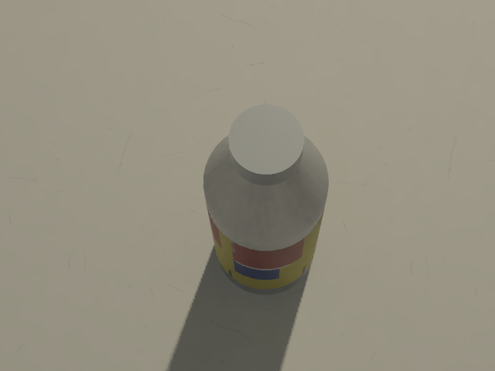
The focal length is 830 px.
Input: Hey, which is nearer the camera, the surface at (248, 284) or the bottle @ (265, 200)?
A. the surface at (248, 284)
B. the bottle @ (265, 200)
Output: B
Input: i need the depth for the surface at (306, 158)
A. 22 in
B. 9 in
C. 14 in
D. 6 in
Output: C
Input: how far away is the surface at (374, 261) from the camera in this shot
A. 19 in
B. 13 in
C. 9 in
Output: A
